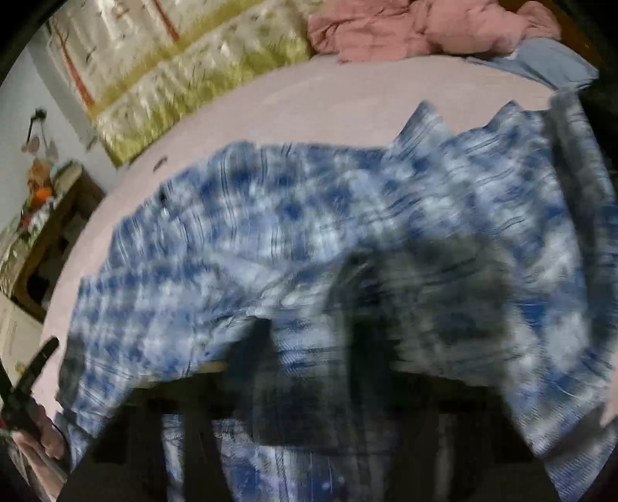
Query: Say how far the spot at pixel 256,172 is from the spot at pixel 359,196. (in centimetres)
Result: 10.8 centimetres
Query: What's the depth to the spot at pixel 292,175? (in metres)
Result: 0.197 metres
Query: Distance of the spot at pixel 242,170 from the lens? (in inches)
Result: 8.3 inches
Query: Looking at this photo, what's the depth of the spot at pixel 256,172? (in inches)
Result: 8.3 inches
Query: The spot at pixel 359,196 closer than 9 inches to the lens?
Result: yes
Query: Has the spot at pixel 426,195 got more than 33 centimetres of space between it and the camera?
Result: no
